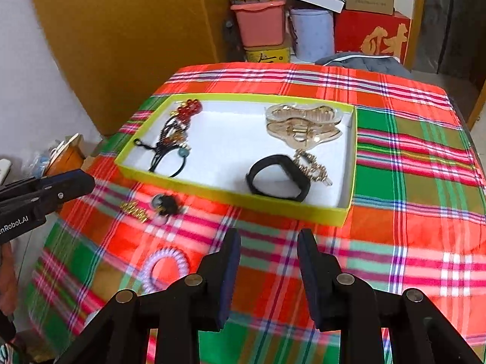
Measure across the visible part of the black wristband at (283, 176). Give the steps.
Actual size ≈ 6.5 cm
Edges: (249, 171), (310, 181)
Size in pixels = sqrt((310 - 249)^2 + (181 - 171)^2) = 62 px
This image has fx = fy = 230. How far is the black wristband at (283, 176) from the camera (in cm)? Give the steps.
Depth = focal length * actual size / size in pixels = 230 * 6.5 / 62 = 24.1 cm
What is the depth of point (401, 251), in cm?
18.1
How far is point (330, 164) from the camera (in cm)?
25.1
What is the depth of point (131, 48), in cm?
66.5
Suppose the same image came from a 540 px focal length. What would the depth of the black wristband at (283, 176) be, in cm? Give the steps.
Depth = focal length * actual size / size in pixels = 540 * 6.5 / 62 = 56.6 cm
